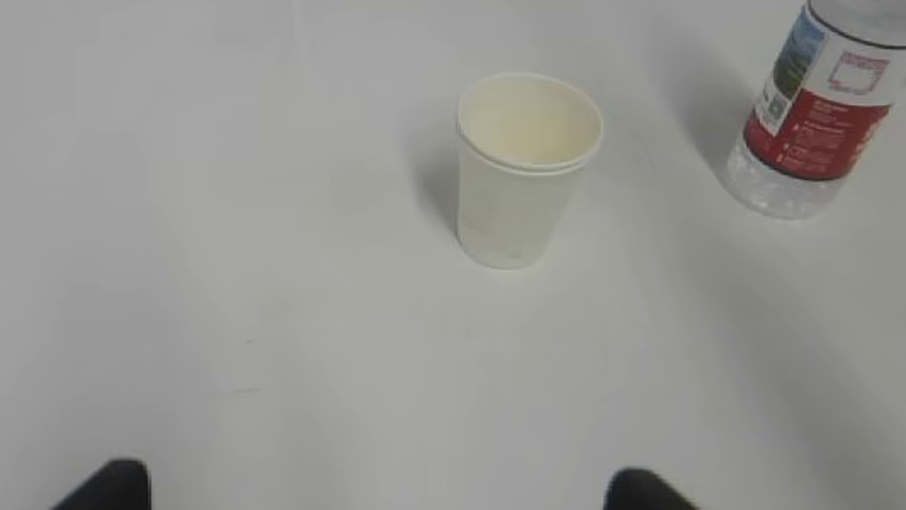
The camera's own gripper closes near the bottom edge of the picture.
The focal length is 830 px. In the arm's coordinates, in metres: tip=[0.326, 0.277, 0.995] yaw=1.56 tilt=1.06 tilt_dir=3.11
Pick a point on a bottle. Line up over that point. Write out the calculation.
Bottle: pixel (826, 92)
Spot straight below the gripper: below the image
Error right in the image ≈ 0.228 m
Error up in the image ≈ 0.291 m
Image right, in the arm's axes = (cos(yaw), sin(yaw)) = (cos(1.56), sin(1.56)) = (0.011, 1.000)
Image up, in the arm's axes = (-sin(yaw), cos(yaw)) = (-1.000, 0.011)
Move = error right × image right + error up × image up = 0.228 × (0.011, 1.000) + 0.291 × (-1.000, 0.011) = (-0.288, 0.231) m
Goal = tip + move = (0.326, 0.277) + (-0.288, 0.231) = (0.038, 0.508) m
Length of the move = √((-0.288)² + 0.231²) = 0.369 m
Lined up before the move (within 0.02 m)? 0.369 ≥ 0.02, so no
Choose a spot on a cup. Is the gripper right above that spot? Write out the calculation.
Cup: pixel (522, 165)
Spot straight below the gripper: below the image
Error right in the image ≈ 0.070 m
Error up in the image ≈ 0.234 m
Image right, in the arm's axes = (cos(yaw), sin(yaw)) = (cos(1.56), sin(1.56)) = (0.011, 1.000)
Image up, in the arm's axes = (-sin(yaw), cos(yaw)) = (-1.000, 0.011)
Move = error right × image right + error up × image up = 0.070 × (0.011, 1.000) + 0.234 × (-1.000, 0.011) = (-0.233, 0.073) m
Goal = tip + move = (0.326, 0.277) + (-0.233, 0.073) = (0.093, 0.350) m
Length of the move = √((-0.233)² + 0.073²) = 0.244 m
Lined up (within 0.02 m)? 0.244 ≥ 0.02, so no
